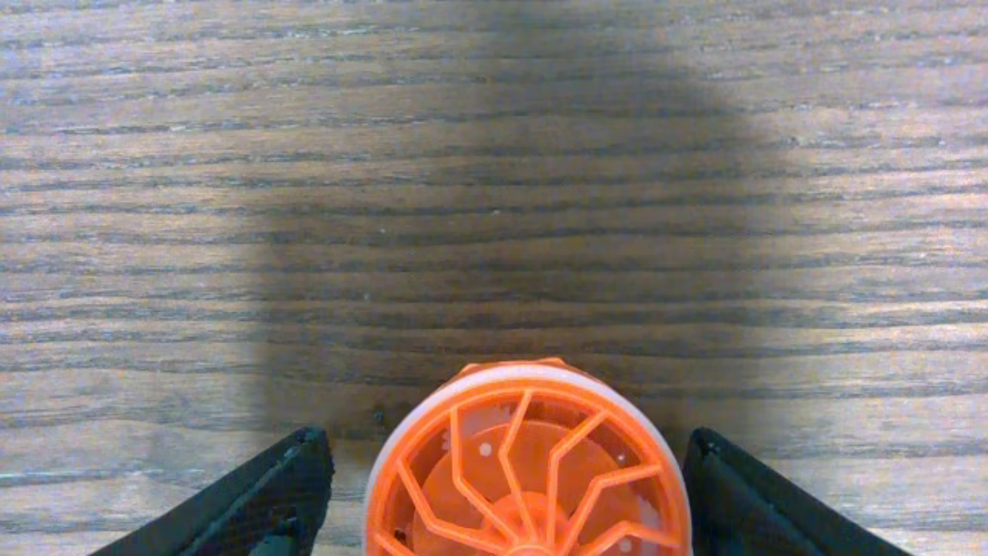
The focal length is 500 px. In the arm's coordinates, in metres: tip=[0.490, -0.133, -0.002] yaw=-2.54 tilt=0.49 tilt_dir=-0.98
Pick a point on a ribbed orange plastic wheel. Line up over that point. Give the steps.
Ribbed orange plastic wheel: at (527, 468)
Where the gripper would land: (493, 456)
Offset right in the image ≈ 0.005 m
Offset up in the image ≈ 0.004 m
Image right, in the arm's axes = (cos(yaw), sin(yaw)) = (cos(-2.54), sin(-2.54)) = (-0.824, -0.566)
Image up, in the arm's axes = (-sin(yaw), cos(yaw)) = (0.566, -0.824)
Move = offset right * image right + offset up * image up = 0.005 * (-0.824, -0.566) + 0.004 * (0.566, -0.824) = (-0.002, -0.006) m
Goal = tip + move = (0.490, -0.133) + (-0.002, -0.006) = (0.488, -0.139) m
Length of the move = sqrt((-0.002)^2 + (-0.006)^2) = 0.006 m
Lined up already (within 0.02 m)? 0.006 < 0.02, so yes
